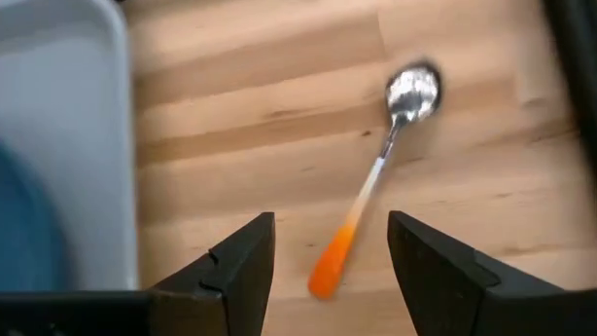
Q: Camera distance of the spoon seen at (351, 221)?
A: 0.20 m
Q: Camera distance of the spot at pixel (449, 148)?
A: 0.19 m
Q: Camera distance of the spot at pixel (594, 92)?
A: 0.17 m
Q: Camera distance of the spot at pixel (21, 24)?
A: 0.26 m
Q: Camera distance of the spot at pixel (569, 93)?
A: 0.18 m
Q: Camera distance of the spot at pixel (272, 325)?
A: 0.20 m
